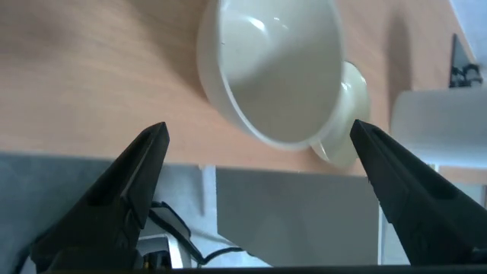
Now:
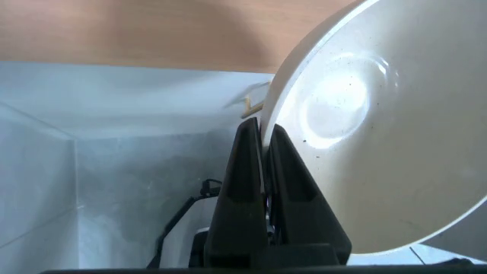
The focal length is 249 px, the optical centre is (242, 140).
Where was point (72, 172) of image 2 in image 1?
out of view
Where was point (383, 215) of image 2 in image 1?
out of view
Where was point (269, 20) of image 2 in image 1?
[196, 119]
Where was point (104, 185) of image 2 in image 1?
out of view
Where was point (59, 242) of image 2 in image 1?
out of view
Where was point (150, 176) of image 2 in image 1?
[29, 167]
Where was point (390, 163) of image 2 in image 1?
out of view
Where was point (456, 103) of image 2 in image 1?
out of view
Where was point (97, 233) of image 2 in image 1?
out of view
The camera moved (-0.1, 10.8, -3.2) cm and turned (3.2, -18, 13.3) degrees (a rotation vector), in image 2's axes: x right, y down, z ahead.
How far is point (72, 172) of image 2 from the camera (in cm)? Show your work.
Same point in image 1: out of view, so can't triangulate
Estimated depth ≈ 78.3 cm
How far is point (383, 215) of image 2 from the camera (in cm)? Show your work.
Same point in image 1: out of view, so can't triangulate
Estimated depth ≈ 16.1 cm
